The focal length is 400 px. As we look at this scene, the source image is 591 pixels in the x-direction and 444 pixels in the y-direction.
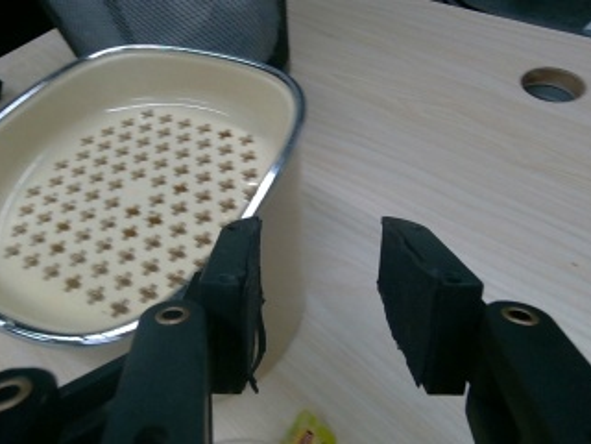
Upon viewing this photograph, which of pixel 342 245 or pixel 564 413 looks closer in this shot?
pixel 564 413

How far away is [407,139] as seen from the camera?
1.064 ft

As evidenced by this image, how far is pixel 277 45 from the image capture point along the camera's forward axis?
1.183 feet

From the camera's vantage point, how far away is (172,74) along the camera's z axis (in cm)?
20.0

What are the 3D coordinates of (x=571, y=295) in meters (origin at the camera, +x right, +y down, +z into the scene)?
(0.160, 0.042, 0.235)

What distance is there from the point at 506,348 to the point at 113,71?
0.205m

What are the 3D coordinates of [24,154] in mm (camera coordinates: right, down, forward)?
(-128, -32, 185)

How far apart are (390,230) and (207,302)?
0.045 m

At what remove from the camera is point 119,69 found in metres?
0.197

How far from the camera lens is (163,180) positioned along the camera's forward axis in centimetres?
17.9

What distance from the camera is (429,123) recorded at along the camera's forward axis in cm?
33.3

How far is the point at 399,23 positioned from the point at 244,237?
1.379 feet

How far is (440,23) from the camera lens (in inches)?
16.51

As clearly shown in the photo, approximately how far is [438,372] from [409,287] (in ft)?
0.055

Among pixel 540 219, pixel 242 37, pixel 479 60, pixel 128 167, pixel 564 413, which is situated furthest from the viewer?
pixel 479 60

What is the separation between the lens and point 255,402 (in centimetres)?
21.8

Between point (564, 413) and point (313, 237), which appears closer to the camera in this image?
point (564, 413)

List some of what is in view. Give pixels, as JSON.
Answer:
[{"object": "cream bowl", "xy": [106, 185]}]
